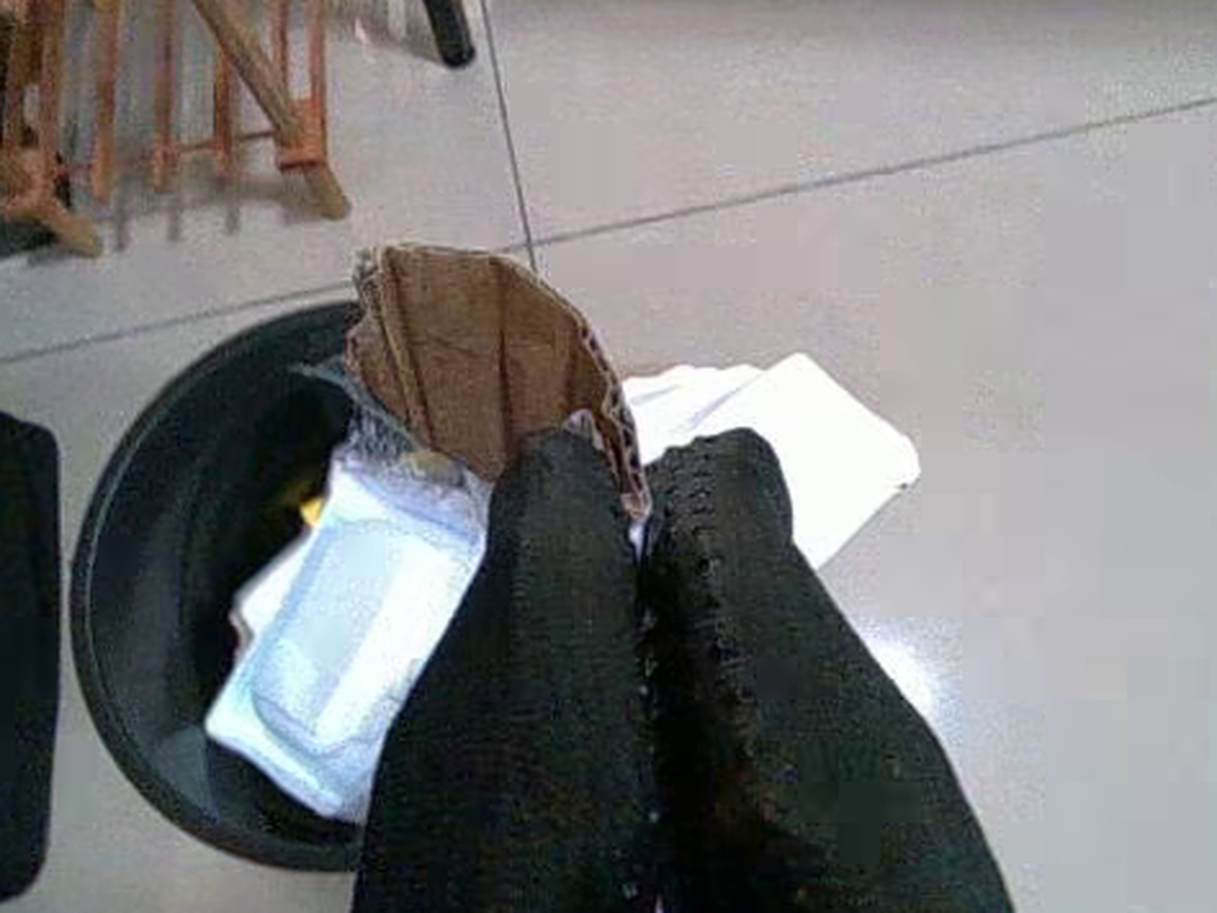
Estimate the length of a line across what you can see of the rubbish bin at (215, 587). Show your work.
Actual size ~ 21.6 cm
Endpoints: (214, 844), (216, 348)
Size in pixels = sqrt((216 - 214)**2 + (844 - 348)**2) = 496 px
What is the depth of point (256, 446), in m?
0.55
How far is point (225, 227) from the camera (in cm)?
79.0
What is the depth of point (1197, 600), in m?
0.62
